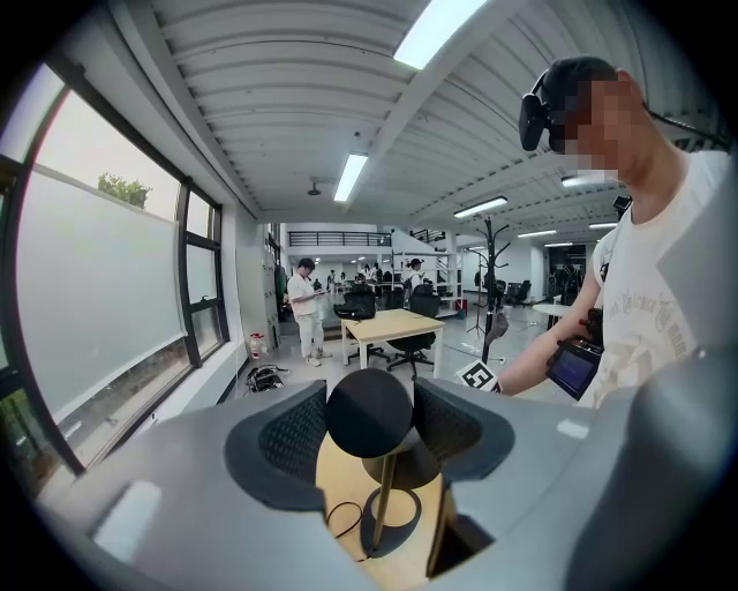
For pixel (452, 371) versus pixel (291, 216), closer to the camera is pixel (452, 371).
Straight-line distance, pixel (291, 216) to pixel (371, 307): 2.85 m.
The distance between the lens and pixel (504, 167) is 1.88 m.
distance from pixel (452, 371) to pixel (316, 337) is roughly 2.06 m
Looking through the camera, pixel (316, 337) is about 2.63 m away.
